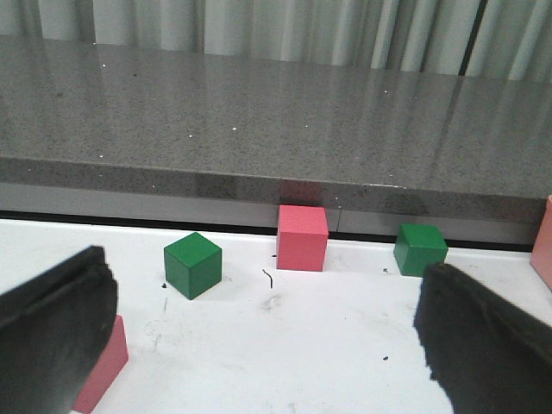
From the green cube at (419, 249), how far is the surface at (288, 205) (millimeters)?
171 mm

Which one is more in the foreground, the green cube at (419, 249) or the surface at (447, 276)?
the surface at (447, 276)

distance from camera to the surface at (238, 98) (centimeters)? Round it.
80 cm

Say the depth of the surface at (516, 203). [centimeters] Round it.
56 cm

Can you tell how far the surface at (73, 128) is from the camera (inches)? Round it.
25 in

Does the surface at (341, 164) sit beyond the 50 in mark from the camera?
no

